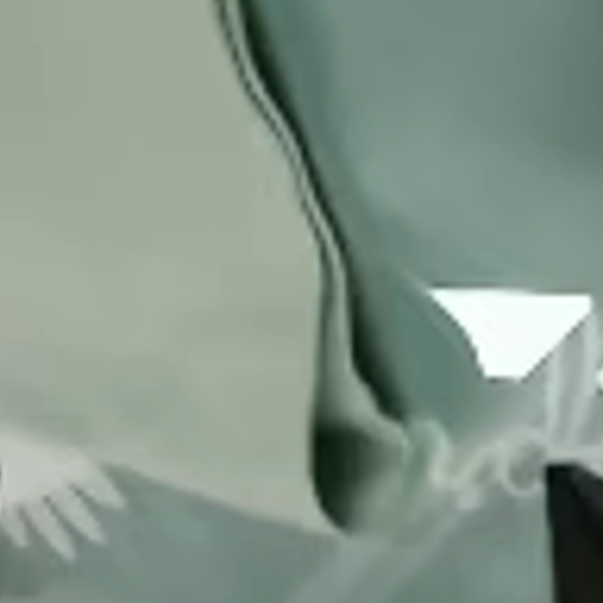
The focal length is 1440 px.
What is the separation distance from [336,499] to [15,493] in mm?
120

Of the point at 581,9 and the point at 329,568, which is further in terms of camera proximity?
the point at 329,568

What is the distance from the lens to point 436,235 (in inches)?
8.96

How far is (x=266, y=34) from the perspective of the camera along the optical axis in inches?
8.93

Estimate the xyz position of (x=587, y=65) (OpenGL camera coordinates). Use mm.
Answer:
(38, 31, -192)

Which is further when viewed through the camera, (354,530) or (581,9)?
(354,530)

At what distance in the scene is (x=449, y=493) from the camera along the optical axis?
26.2 cm

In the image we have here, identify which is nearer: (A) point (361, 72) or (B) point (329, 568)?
(A) point (361, 72)

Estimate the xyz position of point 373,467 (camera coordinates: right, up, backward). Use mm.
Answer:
(14, -31, -273)

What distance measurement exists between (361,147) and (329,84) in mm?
11

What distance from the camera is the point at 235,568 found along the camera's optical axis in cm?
32.6

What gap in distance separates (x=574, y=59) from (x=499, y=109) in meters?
0.016

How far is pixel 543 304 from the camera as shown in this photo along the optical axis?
22.1 cm

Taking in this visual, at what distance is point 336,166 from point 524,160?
0.037m

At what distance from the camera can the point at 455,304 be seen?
23.4 centimetres

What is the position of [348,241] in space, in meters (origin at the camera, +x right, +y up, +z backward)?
(0.008, 0.010, -0.242)

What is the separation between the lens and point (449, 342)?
0.239 metres

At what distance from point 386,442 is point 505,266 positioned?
57 millimetres

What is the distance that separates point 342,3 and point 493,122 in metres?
0.029

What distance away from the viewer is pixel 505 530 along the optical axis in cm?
25.8

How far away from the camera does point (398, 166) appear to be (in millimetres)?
224
